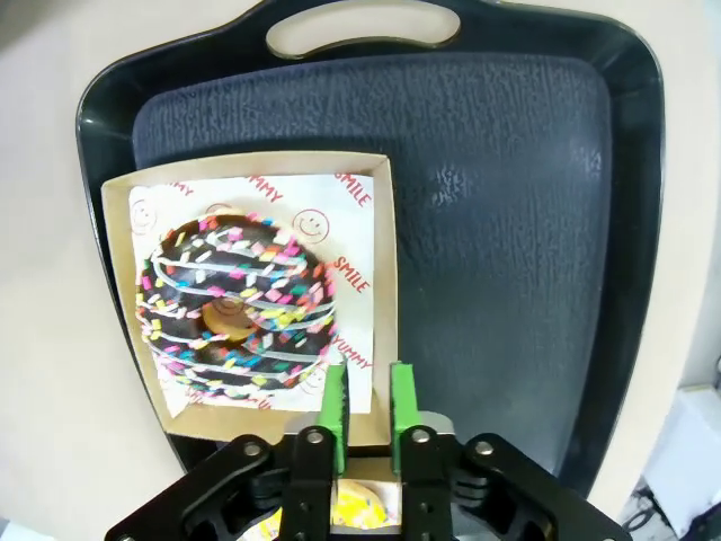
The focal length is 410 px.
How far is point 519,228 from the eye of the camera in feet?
0.643

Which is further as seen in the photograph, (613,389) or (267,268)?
(613,389)

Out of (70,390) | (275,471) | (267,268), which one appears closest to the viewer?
(275,471)

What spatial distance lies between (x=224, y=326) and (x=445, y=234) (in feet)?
0.369

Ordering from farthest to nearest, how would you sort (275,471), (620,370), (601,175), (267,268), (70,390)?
(70,390), (620,370), (601,175), (267,268), (275,471)

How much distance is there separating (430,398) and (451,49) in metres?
0.190

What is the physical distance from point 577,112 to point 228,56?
168 millimetres

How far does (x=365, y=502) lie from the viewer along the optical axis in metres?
0.233

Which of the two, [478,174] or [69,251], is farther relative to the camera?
[69,251]

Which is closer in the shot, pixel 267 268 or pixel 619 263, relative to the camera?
pixel 267 268

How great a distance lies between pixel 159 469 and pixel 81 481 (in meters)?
0.124

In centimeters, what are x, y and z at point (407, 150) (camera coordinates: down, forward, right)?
(-6.0, 18.3, 2.1)

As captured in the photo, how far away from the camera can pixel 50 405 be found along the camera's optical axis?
10.35 inches

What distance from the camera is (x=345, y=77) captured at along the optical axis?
0.171 m

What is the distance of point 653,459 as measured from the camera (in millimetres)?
1382

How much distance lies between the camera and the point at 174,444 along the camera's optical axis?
224 mm

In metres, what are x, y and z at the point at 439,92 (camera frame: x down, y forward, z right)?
(-0.086, 0.173, 0.036)

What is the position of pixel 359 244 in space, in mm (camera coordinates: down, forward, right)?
(-15, 170, -1)

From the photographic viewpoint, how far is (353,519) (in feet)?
0.770

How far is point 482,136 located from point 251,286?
0.409 feet

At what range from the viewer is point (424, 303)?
0.212 meters

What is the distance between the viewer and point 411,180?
189 millimetres
